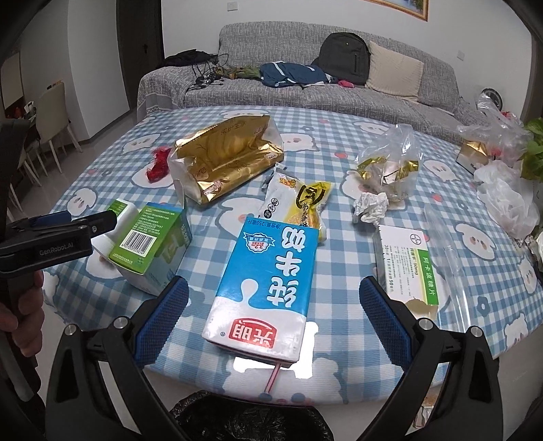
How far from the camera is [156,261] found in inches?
5.96

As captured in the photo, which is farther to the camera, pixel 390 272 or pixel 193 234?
pixel 193 234

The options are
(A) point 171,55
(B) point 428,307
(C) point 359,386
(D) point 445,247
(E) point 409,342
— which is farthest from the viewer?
(A) point 171,55

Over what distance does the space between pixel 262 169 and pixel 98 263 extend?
10.24 inches

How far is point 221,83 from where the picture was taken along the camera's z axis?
3.229 feet

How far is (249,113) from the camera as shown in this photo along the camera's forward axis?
48.5cm

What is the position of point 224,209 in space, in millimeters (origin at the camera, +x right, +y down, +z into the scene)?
(-57, -13, 252)

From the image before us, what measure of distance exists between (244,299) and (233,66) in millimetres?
1576

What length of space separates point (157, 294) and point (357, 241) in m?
0.21

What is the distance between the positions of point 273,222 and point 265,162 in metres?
0.15

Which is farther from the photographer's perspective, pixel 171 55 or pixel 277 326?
pixel 171 55

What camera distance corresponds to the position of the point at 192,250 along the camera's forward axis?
0.21 meters

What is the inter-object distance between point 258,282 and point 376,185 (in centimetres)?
20.0

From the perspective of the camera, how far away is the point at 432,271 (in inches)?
6.46

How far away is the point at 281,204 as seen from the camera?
0.24m

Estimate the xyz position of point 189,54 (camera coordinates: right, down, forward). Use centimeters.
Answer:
(-53.1, -105.4, 95.9)

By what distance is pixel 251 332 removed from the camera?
0.393 feet

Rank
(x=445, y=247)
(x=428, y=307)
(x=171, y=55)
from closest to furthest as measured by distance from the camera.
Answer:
(x=428, y=307) < (x=445, y=247) < (x=171, y=55)

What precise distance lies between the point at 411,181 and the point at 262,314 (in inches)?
9.94

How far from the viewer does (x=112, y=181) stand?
0.30 meters

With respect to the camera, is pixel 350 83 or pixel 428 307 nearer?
pixel 428 307

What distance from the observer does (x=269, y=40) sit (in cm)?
109.1

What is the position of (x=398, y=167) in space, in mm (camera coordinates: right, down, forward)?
(162, -67, 228)
